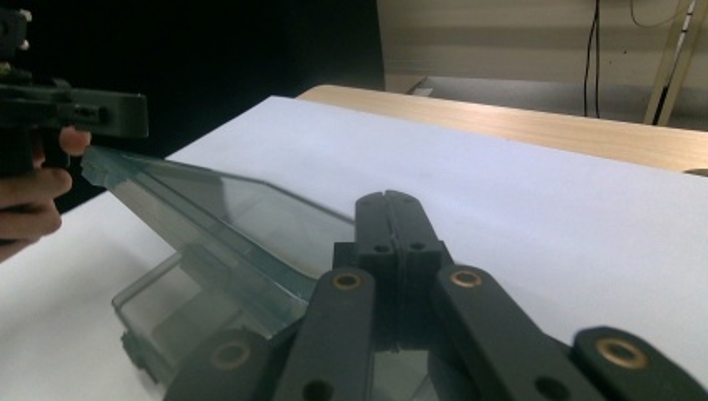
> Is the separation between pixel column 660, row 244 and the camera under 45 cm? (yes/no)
Yes
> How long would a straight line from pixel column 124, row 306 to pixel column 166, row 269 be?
3.3 cm
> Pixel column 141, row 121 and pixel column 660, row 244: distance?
32.3 cm
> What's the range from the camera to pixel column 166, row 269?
25.5 cm
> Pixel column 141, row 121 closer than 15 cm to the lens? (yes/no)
No
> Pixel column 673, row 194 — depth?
25.7 cm
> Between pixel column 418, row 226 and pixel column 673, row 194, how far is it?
27.1 cm
